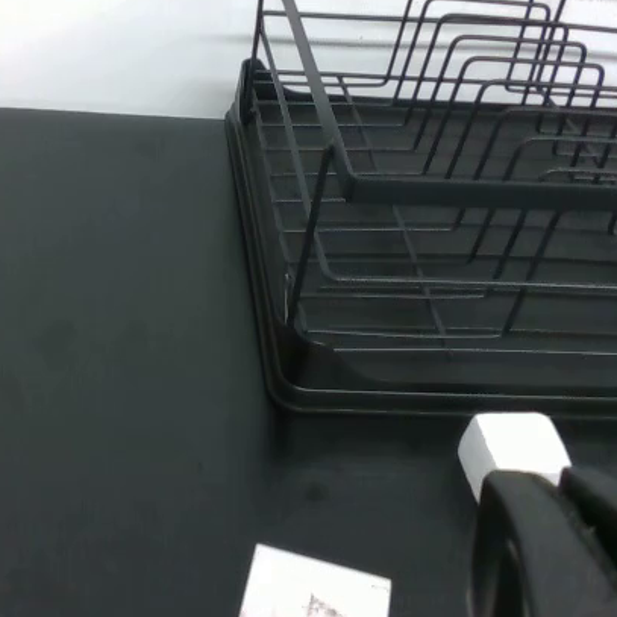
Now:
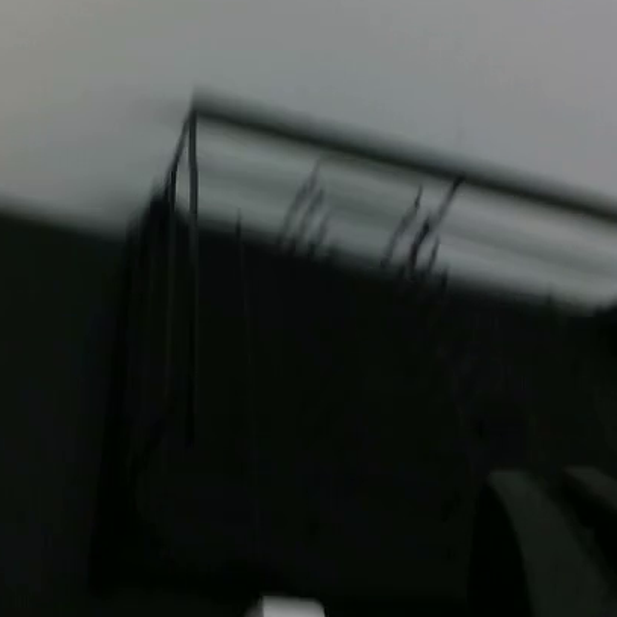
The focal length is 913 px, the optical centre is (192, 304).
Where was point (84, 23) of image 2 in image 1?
out of view
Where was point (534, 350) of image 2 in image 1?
out of view
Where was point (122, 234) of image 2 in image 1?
[215, 123]
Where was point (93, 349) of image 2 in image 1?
[212, 218]
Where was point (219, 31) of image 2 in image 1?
out of view
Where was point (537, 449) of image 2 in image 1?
out of view
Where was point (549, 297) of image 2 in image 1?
out of view
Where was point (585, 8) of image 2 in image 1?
out of view
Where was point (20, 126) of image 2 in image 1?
[90, 25]
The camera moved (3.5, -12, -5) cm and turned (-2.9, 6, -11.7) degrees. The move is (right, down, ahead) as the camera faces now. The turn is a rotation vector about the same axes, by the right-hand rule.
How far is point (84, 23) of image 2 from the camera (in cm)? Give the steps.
In image 1: out of view, so can't triangulate
Depth ≈ 64.5 cm
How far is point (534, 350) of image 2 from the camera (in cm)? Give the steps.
In image 1: out of view, so can't triangulate
Depth ≈ 77.5 cm
